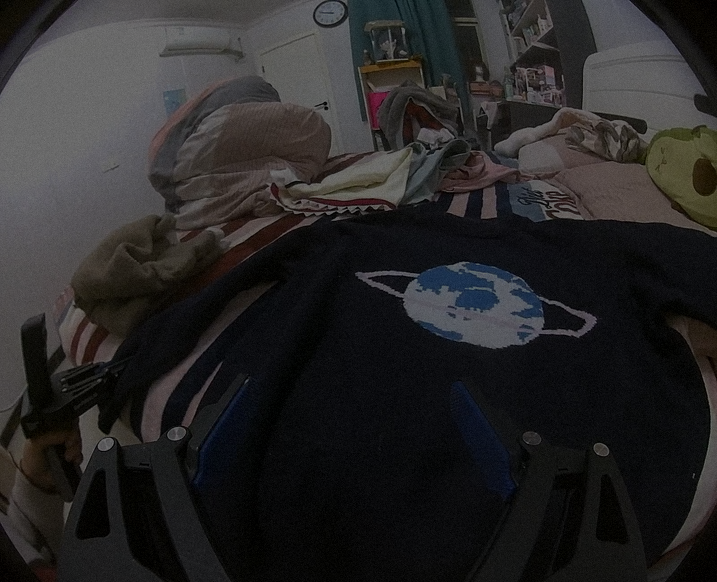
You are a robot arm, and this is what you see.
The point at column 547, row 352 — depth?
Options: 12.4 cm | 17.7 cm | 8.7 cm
17.7 cm
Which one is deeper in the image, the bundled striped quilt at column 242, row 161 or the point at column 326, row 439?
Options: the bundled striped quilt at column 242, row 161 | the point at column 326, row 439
the bundled striped quilt at column 242, row 161
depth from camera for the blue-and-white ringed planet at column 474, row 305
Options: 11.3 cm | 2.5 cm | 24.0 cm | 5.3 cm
24.0 cm
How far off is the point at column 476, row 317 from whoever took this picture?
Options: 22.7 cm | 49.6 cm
22.7 cm
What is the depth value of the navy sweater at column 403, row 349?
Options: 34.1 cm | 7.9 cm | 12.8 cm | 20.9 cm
20.9 cm
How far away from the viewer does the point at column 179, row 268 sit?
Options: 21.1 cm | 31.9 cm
31.9 cm
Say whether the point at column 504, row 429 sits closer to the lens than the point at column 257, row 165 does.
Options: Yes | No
Yes
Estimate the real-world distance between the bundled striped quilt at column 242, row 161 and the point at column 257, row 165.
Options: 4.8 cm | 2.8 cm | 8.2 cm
4.8 cm
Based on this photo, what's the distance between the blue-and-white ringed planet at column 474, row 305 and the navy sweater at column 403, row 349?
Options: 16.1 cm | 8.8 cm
8.8 cm
